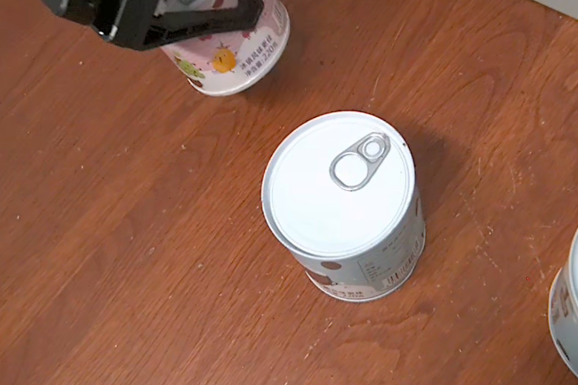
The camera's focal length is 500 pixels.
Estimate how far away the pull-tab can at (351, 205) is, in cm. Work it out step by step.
Actual span ≈ 7.3 cm
Endpoints: (266, 221), (417, 194)
Span in pixels = √((417 - 266)² + (221 - 194)²) = 153 px
Depth = focal length · actual span / span in pixels = 500 · 7.3 / 153 = 23.9 cm
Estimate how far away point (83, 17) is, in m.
0.205
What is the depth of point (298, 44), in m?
0.367
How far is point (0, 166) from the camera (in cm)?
38.9
